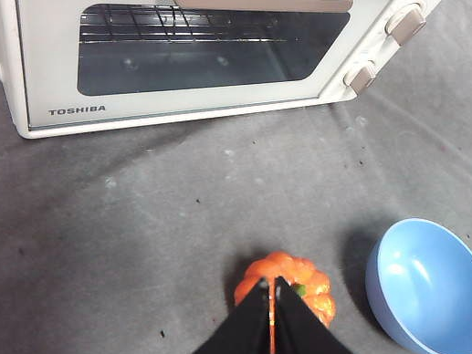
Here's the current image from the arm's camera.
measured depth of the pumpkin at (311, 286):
13.8in
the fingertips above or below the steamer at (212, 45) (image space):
Below
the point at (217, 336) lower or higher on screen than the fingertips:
Lower
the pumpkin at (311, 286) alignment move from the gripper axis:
Right by 1.3in; down by 5.0in
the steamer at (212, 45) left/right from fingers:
Left by 2.7in
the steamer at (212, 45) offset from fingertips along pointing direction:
15.6in
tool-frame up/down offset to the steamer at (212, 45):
Up by 2.4in
